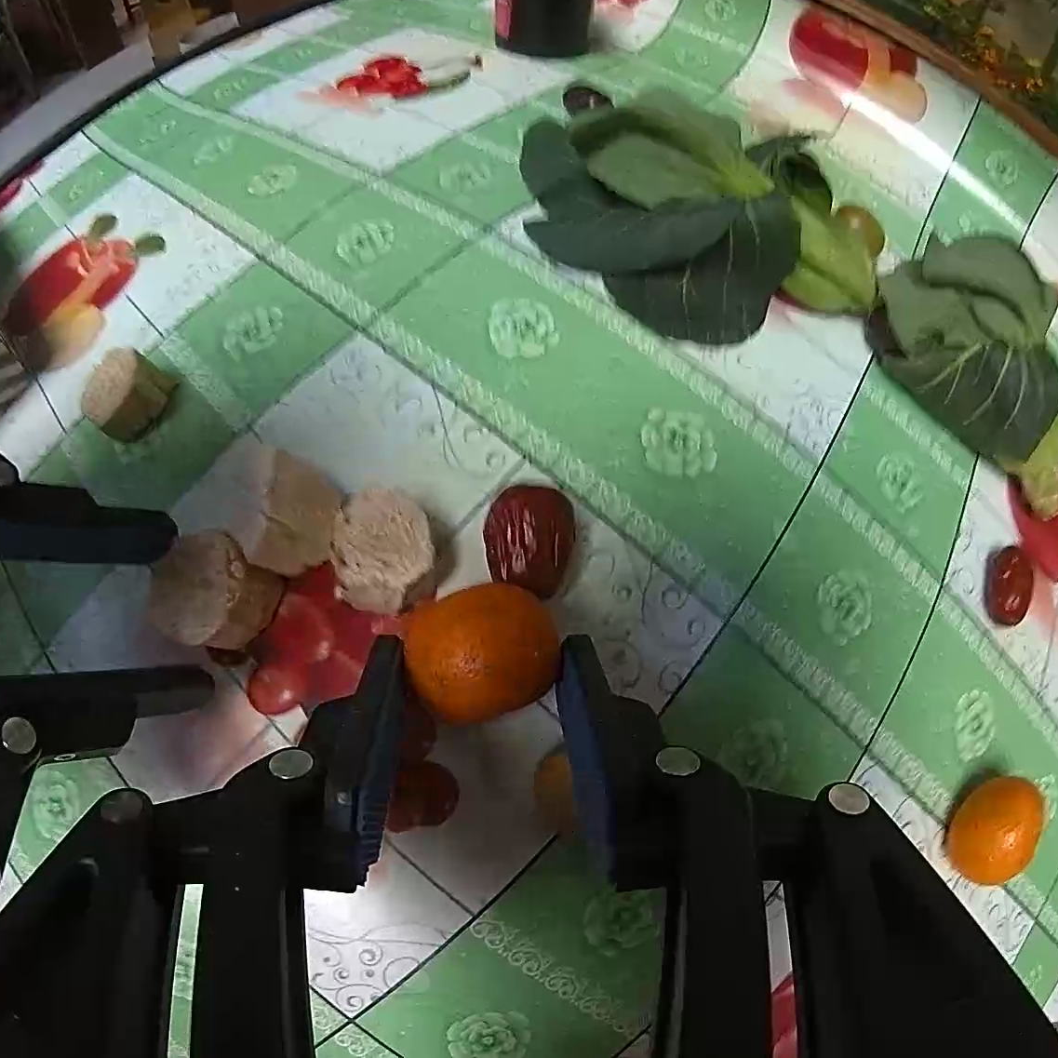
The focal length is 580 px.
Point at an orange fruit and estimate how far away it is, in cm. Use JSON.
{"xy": [480, 648], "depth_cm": 10.4}
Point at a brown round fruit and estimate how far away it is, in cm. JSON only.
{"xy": [858, 220], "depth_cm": 16.8}
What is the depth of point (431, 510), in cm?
14.9
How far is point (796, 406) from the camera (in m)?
0.16
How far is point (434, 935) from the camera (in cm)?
10.9
